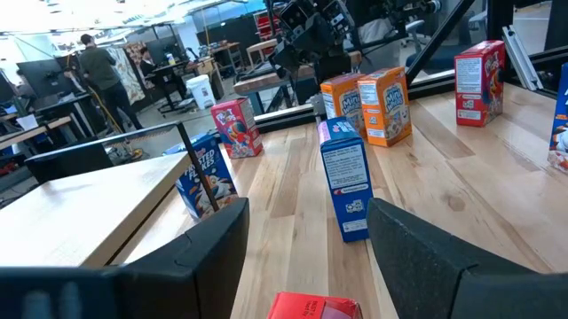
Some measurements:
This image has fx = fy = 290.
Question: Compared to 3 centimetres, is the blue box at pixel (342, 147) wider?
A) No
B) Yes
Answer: B

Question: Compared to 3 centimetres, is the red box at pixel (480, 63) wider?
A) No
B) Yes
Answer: B

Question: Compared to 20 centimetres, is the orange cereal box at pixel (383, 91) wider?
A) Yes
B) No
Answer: B

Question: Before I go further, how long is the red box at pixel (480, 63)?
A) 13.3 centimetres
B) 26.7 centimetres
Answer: A

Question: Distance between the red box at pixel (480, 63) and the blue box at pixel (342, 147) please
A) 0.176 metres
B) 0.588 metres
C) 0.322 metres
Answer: C

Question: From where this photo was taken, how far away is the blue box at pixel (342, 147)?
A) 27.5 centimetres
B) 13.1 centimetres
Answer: A

